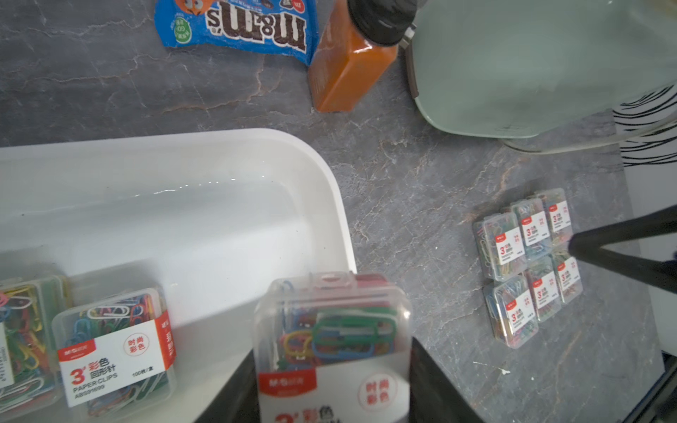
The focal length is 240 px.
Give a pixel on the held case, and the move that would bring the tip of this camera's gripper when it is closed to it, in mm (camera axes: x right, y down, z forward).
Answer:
[332,343], offset (-1, -14, -25)

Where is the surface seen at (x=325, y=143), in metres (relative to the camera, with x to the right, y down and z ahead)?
(-0.010, -0.065, 0.235)

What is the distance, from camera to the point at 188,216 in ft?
0.609

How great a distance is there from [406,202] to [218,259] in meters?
0.195

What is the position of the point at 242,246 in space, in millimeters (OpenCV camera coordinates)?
(-78, 25, 199)

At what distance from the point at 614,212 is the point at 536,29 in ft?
1.517

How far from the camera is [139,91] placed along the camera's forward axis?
182 mm

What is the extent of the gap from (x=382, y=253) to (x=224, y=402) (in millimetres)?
203

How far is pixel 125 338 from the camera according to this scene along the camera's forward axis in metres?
0.148

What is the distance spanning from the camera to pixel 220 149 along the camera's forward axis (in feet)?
0.491

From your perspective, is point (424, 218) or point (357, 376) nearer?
point (357, 376)

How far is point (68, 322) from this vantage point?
142 mm

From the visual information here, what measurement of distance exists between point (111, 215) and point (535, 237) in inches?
17.18

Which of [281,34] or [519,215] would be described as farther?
[519,215]

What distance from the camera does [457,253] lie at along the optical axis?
28.6 cm

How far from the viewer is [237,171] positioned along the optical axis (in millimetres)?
189

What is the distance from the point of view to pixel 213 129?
0.653ft

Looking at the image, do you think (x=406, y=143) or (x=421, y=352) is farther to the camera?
(x=406, y=143)
